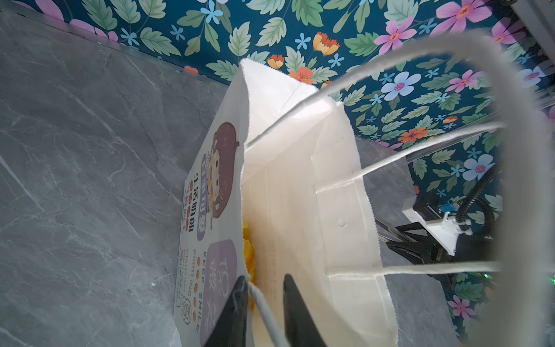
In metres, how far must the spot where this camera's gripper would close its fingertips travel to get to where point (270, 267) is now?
0.175

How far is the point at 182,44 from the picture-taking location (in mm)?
418

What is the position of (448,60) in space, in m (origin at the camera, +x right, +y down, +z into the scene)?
(0.420, -0.248, 0.446)

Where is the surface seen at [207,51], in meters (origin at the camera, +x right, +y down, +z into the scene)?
(-0.133, -0.258, 0.432)

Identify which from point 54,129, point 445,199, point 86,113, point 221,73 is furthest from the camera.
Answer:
point 445,199

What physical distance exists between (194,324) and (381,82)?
1.984 feet

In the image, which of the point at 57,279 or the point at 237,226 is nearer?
the point at 237,226

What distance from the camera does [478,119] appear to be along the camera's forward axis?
24.27 inches

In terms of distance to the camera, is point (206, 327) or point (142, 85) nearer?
point (206, 327)

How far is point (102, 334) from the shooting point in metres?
0.256

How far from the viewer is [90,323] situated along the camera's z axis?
25.4cm

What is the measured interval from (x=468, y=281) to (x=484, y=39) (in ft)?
2.802

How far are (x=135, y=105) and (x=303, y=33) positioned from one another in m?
0.360

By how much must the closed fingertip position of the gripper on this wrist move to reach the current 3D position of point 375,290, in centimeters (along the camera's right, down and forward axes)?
(8.6, 3.3, 5.7)

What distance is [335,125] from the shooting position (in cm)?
20.0

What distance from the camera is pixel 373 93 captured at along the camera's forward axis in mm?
531

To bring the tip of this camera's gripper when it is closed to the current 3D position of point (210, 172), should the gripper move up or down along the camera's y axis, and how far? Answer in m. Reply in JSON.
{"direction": "up", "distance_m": 0.054}

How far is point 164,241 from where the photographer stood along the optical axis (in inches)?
12.60

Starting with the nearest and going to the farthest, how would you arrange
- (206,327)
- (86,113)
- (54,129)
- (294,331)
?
(294,331)
(206,327)
(54,129)
(86,113)

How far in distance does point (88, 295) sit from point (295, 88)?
0.360 meters

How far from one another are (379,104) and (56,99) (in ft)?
2.381

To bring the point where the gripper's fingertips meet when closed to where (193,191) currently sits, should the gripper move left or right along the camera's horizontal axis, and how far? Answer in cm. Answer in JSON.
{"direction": "left", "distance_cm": 10.2}

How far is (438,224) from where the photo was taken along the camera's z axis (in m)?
0.291

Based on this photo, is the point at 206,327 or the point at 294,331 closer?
the point at 294,331

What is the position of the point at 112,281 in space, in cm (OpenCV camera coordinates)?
(-22.0, 14.2, 27.6)

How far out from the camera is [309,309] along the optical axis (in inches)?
7.73

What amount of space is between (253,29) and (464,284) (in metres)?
0.915
